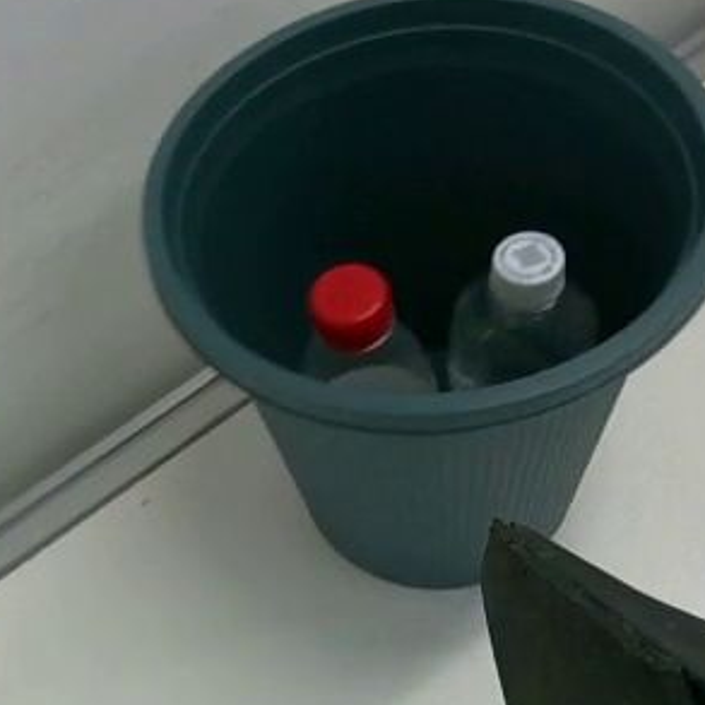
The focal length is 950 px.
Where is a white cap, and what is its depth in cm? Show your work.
Pixel: (523, 282)
Endpoints: (526, 232), (526, 314)
Span in the image = 314 - 232 = 82 px
True span ~ 3.5 cm
Distance from the camera = focal length * true span / span in the image = 950 * 3.5 / 82 = 40.5 cm
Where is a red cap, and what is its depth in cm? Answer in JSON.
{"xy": [352, 306], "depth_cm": 36.6}
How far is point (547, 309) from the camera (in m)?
0.401
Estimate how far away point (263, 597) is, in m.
0.553
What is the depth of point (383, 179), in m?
0.492
